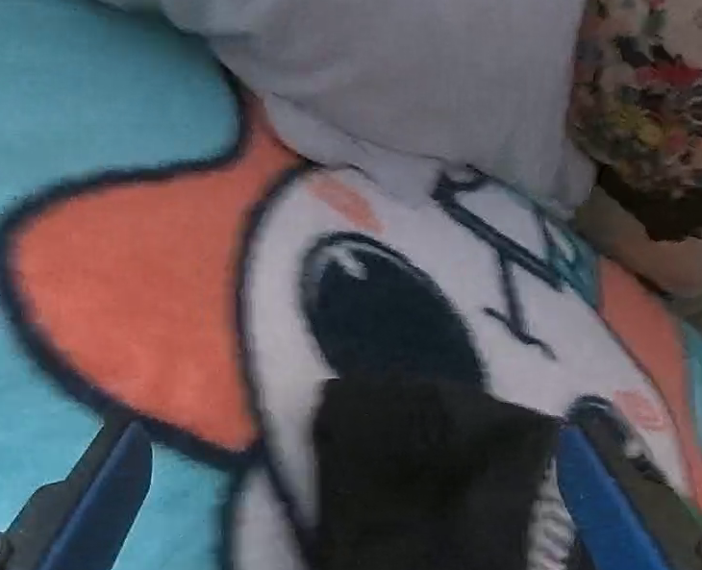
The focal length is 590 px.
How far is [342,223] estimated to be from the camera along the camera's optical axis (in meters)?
0.269

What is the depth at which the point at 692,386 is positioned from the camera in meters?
0.441

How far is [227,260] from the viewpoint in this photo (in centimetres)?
21.3

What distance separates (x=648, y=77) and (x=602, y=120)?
0.158 ft

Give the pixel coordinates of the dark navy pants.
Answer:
(456, 558)

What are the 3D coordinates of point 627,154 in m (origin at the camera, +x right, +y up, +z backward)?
(0.182, 0.084, -0.352)

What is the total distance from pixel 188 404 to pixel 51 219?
0.073 m

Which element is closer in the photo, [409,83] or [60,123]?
[60,123]

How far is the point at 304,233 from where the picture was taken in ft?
0.817

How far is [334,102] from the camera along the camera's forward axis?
26.6 cm

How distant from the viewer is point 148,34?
24.9 centimetres

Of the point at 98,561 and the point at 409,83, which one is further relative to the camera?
the point at 409,83

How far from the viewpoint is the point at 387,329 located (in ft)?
0.818

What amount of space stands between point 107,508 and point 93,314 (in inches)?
3.51

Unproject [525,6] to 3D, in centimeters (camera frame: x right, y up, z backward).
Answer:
(8.2, 13.0, -24.6)

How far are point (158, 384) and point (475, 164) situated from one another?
24.5 centimetres

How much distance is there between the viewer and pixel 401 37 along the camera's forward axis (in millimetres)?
238

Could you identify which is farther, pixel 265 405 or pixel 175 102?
pixel 175 102
